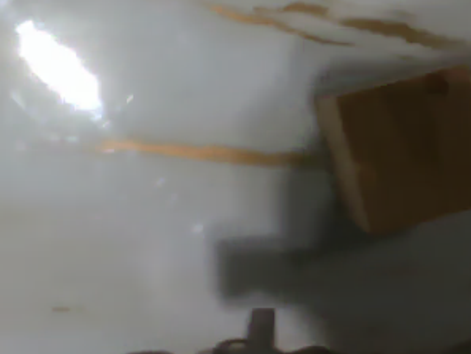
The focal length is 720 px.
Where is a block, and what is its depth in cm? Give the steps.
Pixel: (403, 135)
Edges: (390, 82), (424, 219)
Apparent size = sqrt((424 - 390)^2 + (219 - 82)^2) = 141 px
Actual size: about 4.9 cm
Distance from the camera = focal length * actual size / apparent size = 720 * 4.9 / 141 = 25.0 cm
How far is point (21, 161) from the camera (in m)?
0.278
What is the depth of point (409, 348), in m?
0.306
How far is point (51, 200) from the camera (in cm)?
28.1
